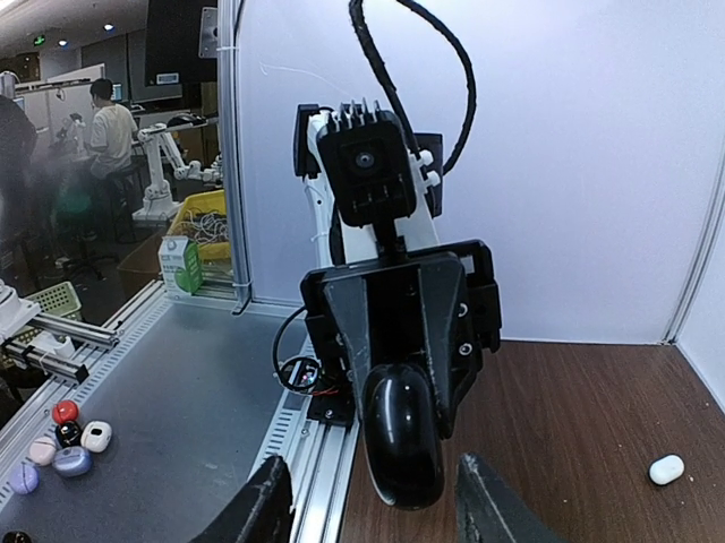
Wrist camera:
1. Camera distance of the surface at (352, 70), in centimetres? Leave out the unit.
58.8
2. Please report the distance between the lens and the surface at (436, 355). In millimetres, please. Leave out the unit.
135
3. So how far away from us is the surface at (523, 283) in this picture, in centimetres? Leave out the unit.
72.7
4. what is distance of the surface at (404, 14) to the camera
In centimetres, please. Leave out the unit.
53.5
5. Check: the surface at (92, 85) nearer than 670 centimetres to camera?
Yes.
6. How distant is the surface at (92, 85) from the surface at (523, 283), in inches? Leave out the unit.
154.4
